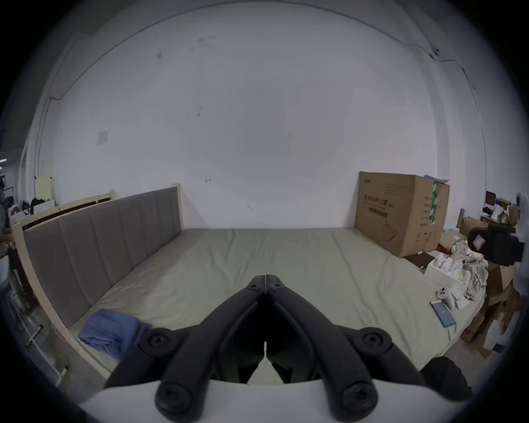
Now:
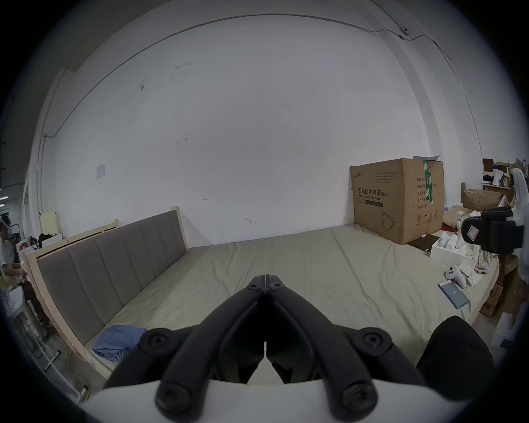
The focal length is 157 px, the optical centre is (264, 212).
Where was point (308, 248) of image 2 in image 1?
[308, 246]
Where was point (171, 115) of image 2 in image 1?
[186, 88]
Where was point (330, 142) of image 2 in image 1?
[344, 144]
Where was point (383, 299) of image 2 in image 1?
[380, 308]
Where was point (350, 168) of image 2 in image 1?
[360, 173]
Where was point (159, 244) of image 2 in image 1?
[155, 222]
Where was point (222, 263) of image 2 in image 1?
[220, 250]
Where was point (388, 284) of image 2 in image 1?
[385, 294]
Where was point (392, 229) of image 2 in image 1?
[392, 241]
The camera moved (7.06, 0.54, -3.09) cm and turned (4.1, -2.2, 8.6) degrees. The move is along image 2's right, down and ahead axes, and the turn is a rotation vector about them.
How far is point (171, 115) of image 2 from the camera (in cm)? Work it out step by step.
Match in image 1: (186, 88)
Lens distortion: too large to triangulate
Estimated depth ~ 109.2 cm
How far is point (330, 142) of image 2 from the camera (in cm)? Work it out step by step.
Match in image 1: (344, 144)
Lens distortion: too large to triangulate
Estimated depth ~ 116.3 cm
